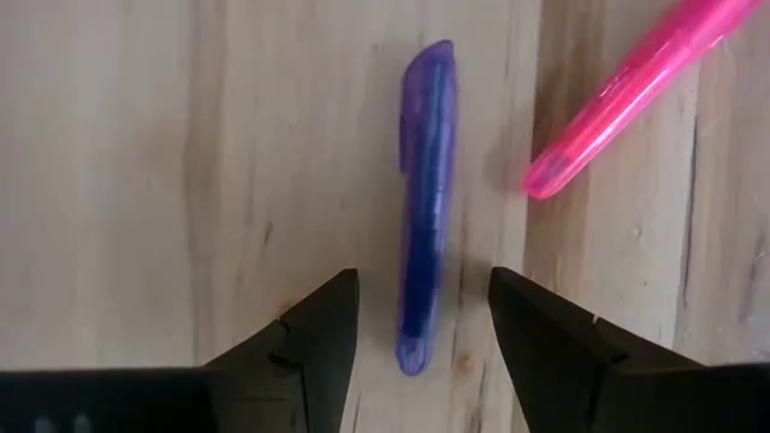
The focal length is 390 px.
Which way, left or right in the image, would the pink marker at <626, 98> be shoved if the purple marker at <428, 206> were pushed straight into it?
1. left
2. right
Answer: 2
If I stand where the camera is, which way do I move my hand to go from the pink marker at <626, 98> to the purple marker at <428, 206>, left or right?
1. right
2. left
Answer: 2
